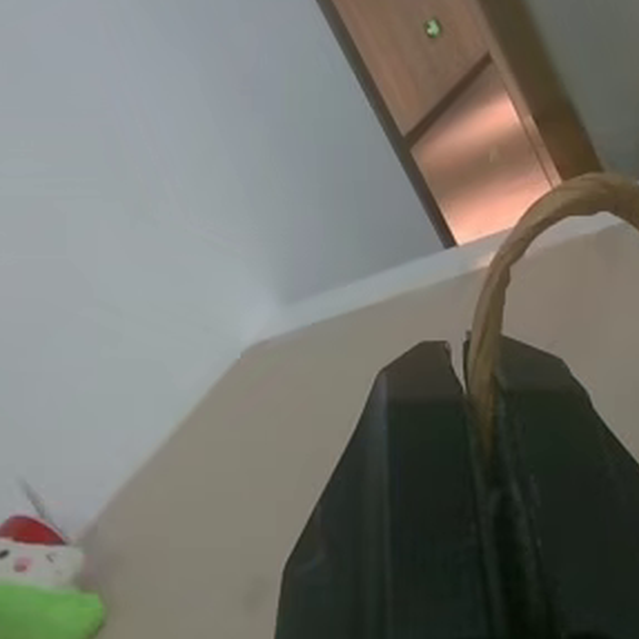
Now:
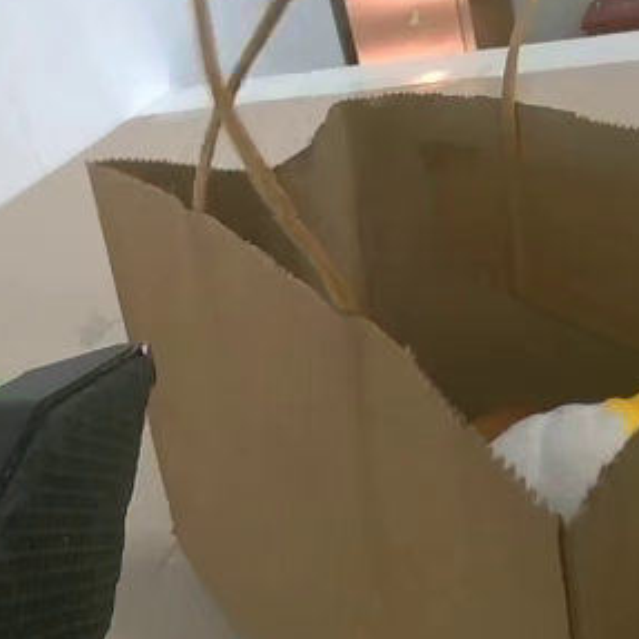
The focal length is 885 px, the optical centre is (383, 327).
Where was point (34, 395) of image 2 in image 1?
on the gripper
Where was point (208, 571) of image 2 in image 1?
out of view
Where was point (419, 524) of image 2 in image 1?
out of view
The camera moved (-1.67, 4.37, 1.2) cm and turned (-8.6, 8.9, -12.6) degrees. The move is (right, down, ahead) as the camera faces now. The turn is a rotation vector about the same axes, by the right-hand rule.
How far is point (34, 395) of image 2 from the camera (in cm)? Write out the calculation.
In image 1: it moves with the camera, so can't triangulate
Depth by eye ~ 7.8 cm
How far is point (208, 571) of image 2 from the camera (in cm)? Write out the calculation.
In image 1: out of view, so can't triangulate
Depth by eye ~ 26.1 cm
